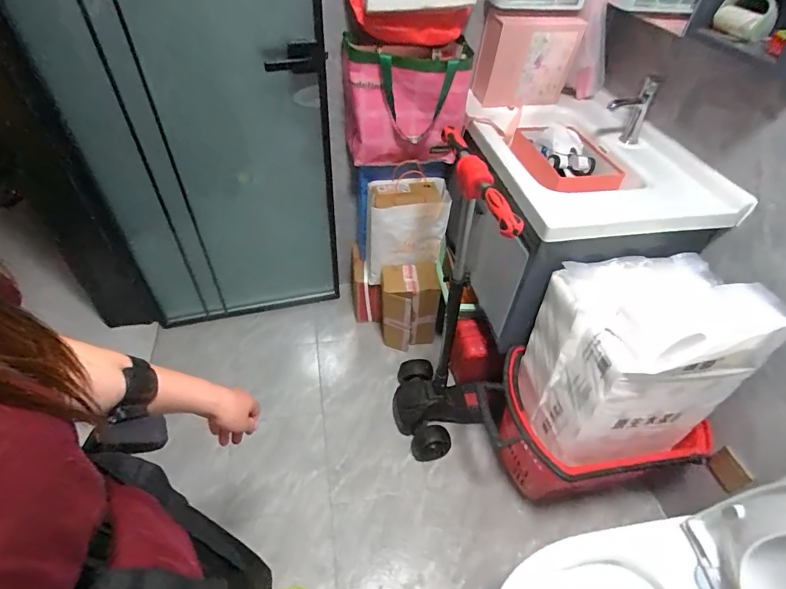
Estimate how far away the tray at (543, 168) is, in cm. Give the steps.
Edge pixels: (515, 158), (619, 167)
Physical span ≈ 28.4 cm
Span in pixels = √((619 − 515)² + (167 − 158)²) = 104 px
Focal length ≈ 420 px
Depth = focal length × physical span ÷ span in pixels = 420 × 28.4 ÷ 104 = 114.7 cm
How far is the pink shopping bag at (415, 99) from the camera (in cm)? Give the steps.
Edge pixels: (397, 47), (397, 164)
Physical span ≈ 34.4 cm
Span in pixels = 164 − 47 = 117 px
Depth = focal length × physical span ÷ span in pixels = 420 × 34.4 ÷ 117 = 123.5 cm
